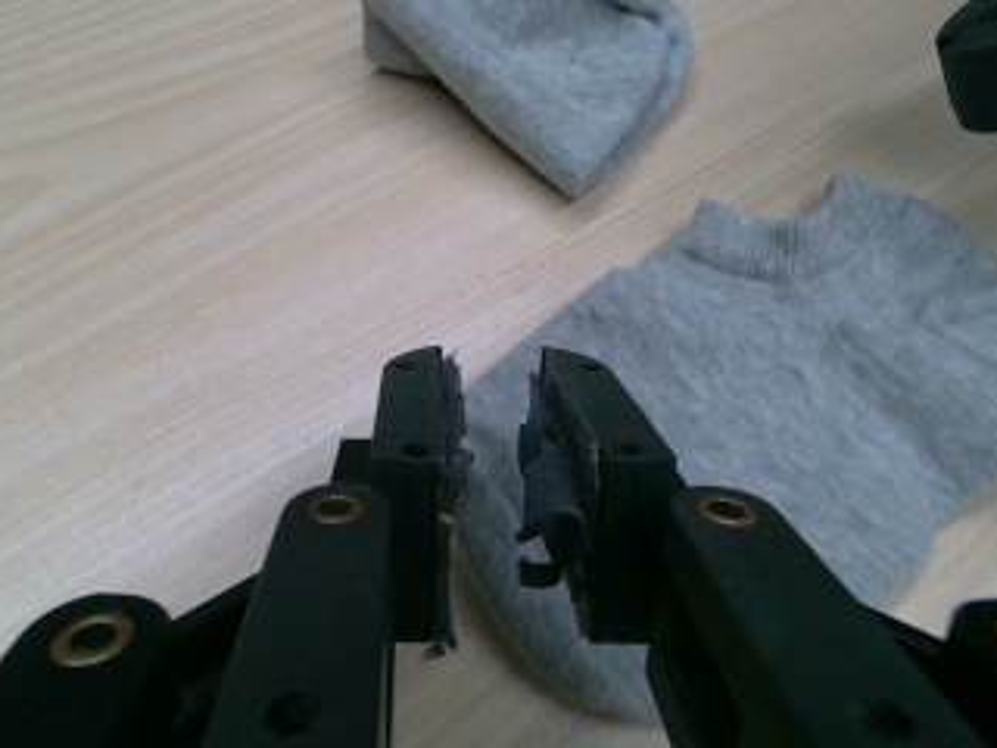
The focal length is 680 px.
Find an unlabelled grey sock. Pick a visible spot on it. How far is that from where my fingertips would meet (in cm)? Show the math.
Where the fingertips would meet: pixel (490, 419), depth ≈ 11.4 cm
Unlabelled grey sock: pixel (852, 369), depth ≈ 14.1 cm
Ahead = object depth − fingertip depth = 14.1 − 11.4 = 2.7 cm
Right of the fingertips ≈ 7.8 cm
Down from the fingertips ≈ -0.9 cm
Total distance = √(ahead² + right² + down²) = √(2.7² + 7.8² + (-0.9)²) = 8.3 cm
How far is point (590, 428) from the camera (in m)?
0.079
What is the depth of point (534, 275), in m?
0.158
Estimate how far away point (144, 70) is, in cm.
19.0
